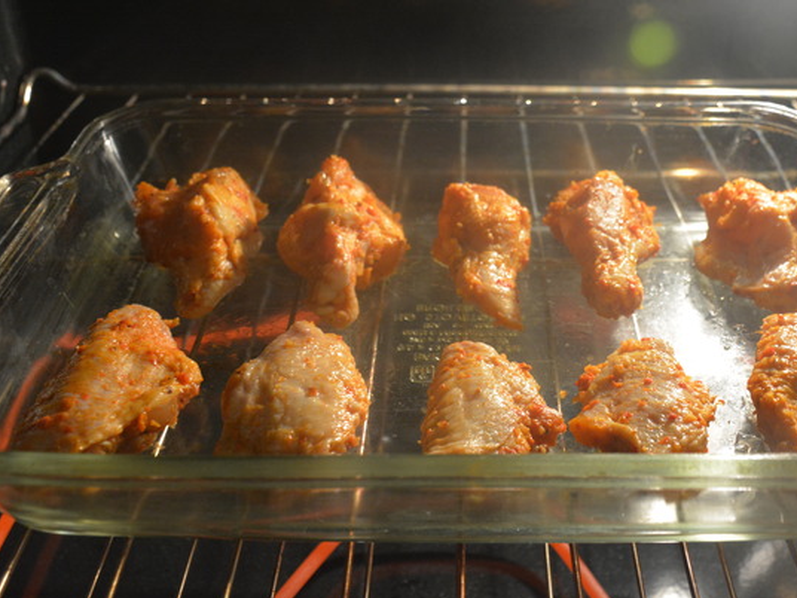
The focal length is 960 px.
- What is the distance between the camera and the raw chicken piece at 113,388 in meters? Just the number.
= 0.326
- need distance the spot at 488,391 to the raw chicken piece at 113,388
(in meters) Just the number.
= 0.127
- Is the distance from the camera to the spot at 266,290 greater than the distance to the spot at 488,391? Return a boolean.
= True
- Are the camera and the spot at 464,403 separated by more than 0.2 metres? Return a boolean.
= True
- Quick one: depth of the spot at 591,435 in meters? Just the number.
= 0.319
